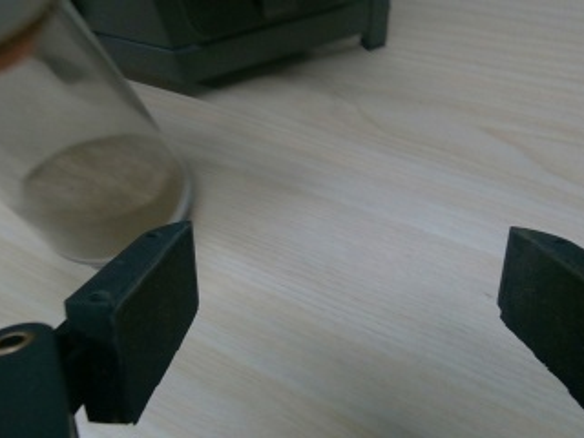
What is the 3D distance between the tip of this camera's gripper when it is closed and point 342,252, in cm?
1.7

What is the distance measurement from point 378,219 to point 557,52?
0.123 meters

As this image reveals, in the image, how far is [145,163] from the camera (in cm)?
11.9

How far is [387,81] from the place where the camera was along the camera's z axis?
0.570 ft

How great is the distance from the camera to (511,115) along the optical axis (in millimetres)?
153

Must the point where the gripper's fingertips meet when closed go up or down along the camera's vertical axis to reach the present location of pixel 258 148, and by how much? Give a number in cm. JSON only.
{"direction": "up", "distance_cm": 3.5}

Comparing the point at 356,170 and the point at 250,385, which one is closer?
the point at 250,385

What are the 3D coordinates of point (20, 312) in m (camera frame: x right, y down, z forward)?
(-0.087, 0.030, 0.131)

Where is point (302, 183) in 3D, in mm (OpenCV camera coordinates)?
(4, -13, 147)

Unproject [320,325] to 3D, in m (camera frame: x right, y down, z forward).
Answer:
(0.008, 0.031, 0.116)

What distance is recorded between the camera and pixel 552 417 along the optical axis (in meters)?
0.095

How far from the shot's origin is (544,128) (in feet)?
0.482

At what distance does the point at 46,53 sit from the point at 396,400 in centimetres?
11.8

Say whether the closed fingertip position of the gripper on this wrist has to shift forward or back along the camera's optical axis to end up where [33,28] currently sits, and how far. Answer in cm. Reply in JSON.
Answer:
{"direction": "back", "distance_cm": 2.6}

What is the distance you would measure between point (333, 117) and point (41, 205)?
0.108 metres

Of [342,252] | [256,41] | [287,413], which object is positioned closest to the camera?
[287,413]

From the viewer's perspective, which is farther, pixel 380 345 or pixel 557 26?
pixel 557 26

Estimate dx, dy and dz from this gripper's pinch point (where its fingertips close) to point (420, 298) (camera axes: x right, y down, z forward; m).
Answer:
(0.024, 0.017, 0.005)

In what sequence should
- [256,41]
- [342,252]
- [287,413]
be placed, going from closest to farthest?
[287,413], [342,252], [256,41]

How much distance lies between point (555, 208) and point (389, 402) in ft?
0.276

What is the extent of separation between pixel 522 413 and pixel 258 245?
0.290 feet

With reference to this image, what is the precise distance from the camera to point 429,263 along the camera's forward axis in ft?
0.401

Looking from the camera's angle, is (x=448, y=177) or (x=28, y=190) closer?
(x=28, y=190)

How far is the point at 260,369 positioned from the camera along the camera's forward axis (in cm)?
11.2

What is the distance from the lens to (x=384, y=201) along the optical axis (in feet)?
0.452

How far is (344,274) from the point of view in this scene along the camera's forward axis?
0.124 meters
